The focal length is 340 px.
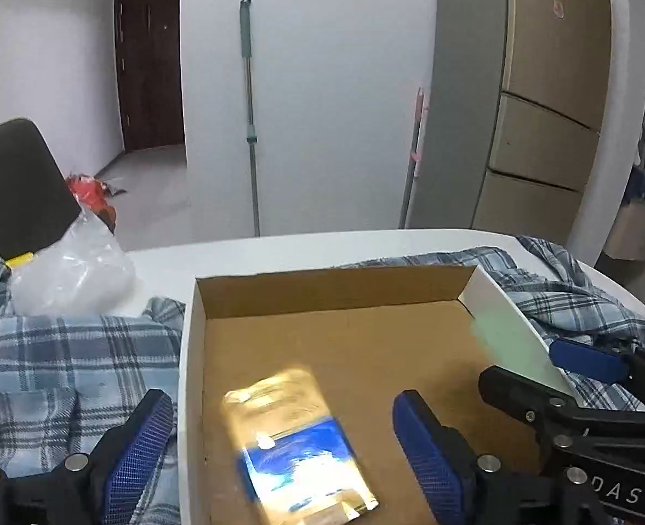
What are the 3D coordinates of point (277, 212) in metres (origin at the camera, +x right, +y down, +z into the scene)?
(-0.186, -0.211, 1.386)

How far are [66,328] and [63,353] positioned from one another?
0.019 m

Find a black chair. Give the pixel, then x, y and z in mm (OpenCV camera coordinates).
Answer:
[4, 190], at (-718, -202, 503)

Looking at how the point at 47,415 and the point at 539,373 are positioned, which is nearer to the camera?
the point at 47,415

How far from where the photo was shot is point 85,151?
242.6cm

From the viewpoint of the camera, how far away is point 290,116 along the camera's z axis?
1191 mm

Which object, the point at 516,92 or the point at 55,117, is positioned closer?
the point at 516,92

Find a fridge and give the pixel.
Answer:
(552, 96)

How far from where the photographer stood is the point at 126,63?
9.304 ft

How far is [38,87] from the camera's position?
1526 mm

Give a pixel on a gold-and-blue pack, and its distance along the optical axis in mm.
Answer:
(300, 453), 150 mm

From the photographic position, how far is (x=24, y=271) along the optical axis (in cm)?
19.1

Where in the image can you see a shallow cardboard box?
(195, 425)

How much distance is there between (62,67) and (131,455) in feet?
10.285

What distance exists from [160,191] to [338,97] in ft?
6.057

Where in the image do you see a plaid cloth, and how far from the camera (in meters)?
(26, 370), 0.130 meters

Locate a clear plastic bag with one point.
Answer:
(74, 272)

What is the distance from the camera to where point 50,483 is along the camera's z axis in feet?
0.150

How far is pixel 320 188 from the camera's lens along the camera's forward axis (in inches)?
54.02

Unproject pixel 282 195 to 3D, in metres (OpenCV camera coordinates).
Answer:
(-0.158, -0.276, 1.352)

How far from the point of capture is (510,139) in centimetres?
86.4

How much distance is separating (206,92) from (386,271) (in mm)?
1127

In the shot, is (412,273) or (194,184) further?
(194,184)
